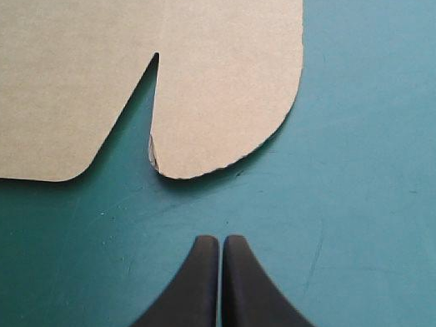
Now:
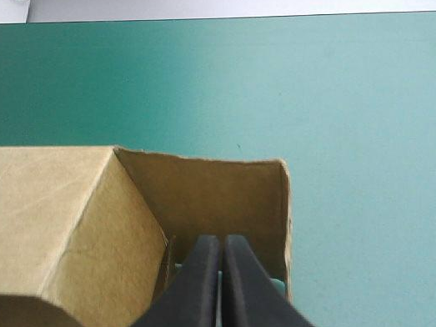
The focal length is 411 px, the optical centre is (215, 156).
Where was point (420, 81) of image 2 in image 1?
out of view
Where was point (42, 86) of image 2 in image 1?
out of view
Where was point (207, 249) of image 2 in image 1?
on the gripper
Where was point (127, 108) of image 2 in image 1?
out of view
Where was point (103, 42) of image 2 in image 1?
out of view
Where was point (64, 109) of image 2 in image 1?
out of view
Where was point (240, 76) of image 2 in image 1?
out of view
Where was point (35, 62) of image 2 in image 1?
out of view
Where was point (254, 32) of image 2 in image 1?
out of view
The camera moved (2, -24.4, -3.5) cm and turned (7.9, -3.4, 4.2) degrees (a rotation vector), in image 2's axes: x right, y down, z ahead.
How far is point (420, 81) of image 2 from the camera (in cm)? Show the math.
Same point in image 1: out of view, so can't triangulate
Estimated depth ≈ 49.5 cm
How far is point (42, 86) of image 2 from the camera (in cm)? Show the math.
Same point in image 1: out of view, so can't triangulate
Estimated depth ≈ 54.3 cm
